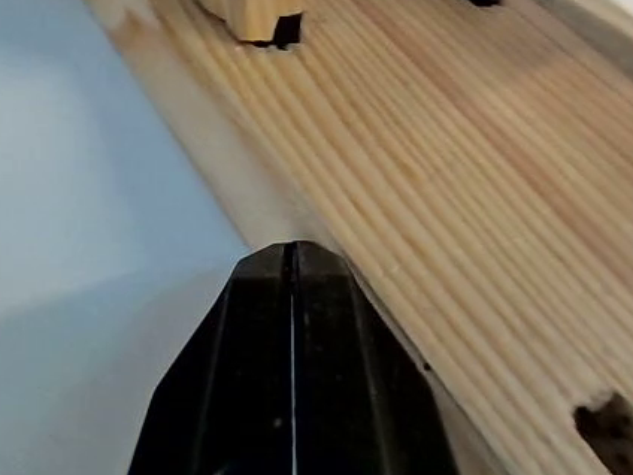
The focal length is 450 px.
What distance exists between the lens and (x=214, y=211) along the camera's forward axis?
12.2 centimetres

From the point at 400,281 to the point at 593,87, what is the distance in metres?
0.098

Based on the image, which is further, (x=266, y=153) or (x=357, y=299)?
(x=266, y=153)

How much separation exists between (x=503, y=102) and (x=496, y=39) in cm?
3.1

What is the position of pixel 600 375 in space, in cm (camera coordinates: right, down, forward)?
(5.2, 2.5, 8.9)

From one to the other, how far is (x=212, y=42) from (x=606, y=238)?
4.13 inches

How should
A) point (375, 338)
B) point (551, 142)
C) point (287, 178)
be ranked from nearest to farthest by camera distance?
point (375, 338) → point (287, 178) → point (551, 142)

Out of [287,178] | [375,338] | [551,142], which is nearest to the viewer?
[375,338]

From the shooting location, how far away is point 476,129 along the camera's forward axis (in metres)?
0.122

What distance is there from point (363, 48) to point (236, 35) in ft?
0.121

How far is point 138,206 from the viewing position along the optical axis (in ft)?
0.382

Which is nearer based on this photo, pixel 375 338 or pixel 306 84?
pixel 375 338

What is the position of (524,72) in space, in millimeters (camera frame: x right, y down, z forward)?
(62, -49, 140)

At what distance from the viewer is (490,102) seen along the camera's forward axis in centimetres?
13.0

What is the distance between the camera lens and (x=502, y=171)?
0.377 ft

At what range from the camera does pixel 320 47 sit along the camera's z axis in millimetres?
123

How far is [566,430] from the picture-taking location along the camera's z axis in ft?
0.268

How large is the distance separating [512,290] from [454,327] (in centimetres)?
1.8

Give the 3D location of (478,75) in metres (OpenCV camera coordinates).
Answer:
(0.047, -0.047, 0.136)

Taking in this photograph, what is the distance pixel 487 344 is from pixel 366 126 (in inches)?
2.21

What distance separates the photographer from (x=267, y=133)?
10.0 cm

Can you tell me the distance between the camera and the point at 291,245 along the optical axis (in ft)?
0.311
